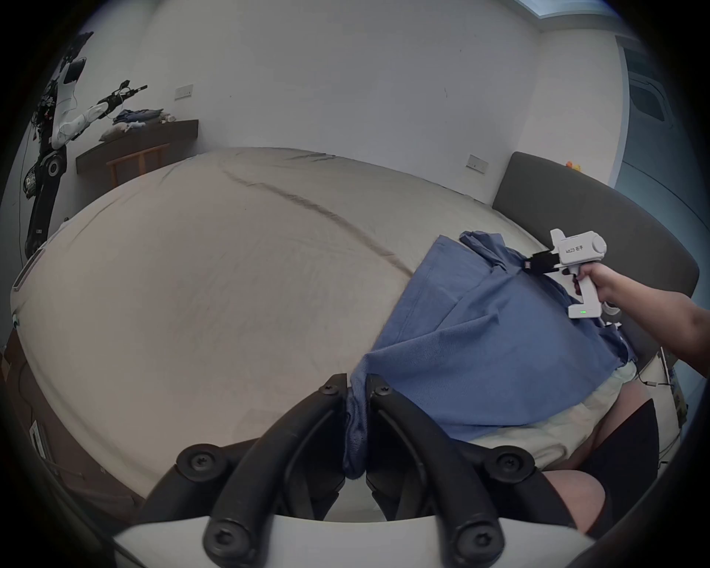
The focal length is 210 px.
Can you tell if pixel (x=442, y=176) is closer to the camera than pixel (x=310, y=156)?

No.

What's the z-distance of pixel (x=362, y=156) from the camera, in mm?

1179

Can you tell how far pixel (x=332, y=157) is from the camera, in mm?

1077

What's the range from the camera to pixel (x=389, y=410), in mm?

71

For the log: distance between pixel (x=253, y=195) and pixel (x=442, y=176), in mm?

1307

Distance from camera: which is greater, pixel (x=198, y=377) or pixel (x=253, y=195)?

pixel (x=253, y=195)

